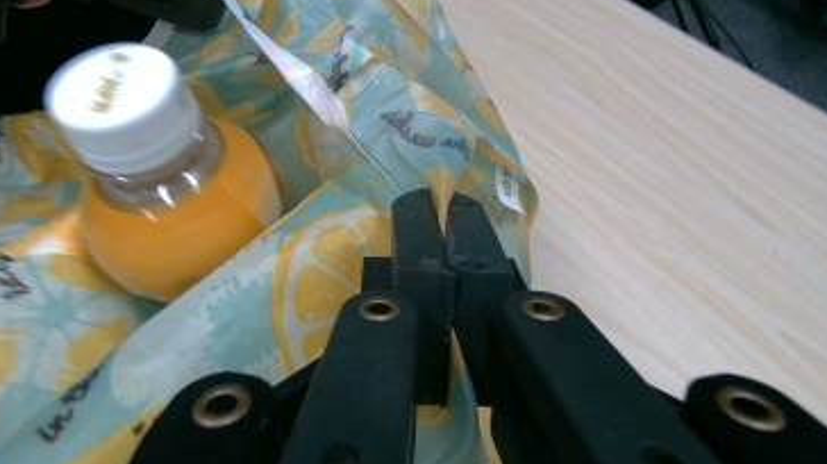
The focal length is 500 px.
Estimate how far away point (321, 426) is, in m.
0.051
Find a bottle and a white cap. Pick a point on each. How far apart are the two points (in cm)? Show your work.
Bottle: at (180, 199), depth ≈ 13.0 cm
White cap: at (121, 103), depth ≈ 11.2 cm
Gap in the image plane ≈ 2.3 cm
Depth gap = 13.0 − 11.2 = 1.8 cm
Straight-line distance = √(gap in the image plane² + depth gap²) = √(2.3² + 1.8²) = 2.9 cm
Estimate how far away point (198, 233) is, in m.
0.121
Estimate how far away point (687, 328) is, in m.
0.249
